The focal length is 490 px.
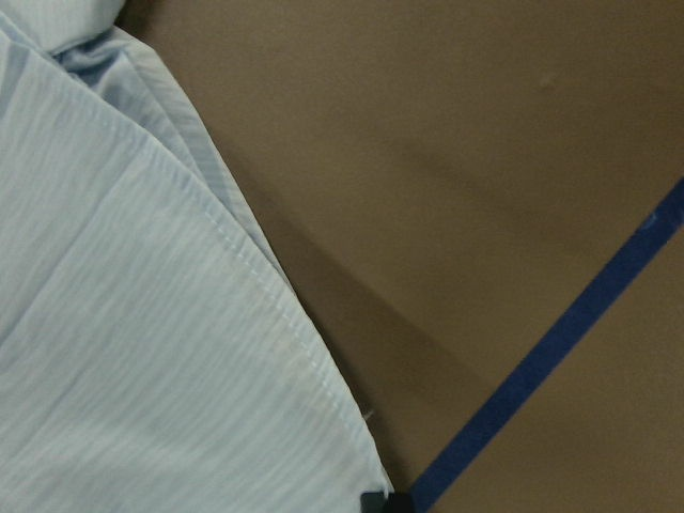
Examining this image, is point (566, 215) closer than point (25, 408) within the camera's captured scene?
Yes

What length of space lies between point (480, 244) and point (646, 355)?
6.6 centimetres

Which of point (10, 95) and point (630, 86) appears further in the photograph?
point (10, 95)

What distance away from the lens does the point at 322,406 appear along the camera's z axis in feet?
0.558

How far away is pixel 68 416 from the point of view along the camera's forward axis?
0.633 feet

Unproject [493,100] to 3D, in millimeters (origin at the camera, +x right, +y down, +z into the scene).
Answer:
(52, -53, 170)

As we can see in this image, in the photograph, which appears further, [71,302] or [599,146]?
[71,302]

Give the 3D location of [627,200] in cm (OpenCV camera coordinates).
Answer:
(9.5, -1.8, 16.4)

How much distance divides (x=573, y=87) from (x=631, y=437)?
12.0cm

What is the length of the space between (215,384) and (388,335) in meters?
0.066

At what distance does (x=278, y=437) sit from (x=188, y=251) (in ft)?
0.245

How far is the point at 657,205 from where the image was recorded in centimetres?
16.3

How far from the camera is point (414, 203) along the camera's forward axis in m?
0.175

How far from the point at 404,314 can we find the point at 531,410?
5.4 centimetres

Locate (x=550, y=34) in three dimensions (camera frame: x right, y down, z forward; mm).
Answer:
(70, -74, 166)

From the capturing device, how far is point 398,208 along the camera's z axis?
176mm

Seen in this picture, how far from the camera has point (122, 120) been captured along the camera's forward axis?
0.183m

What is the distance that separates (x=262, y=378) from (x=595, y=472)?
11.9cm

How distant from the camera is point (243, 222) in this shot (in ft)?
0.598

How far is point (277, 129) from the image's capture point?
182 millimetres

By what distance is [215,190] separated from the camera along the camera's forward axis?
184mm
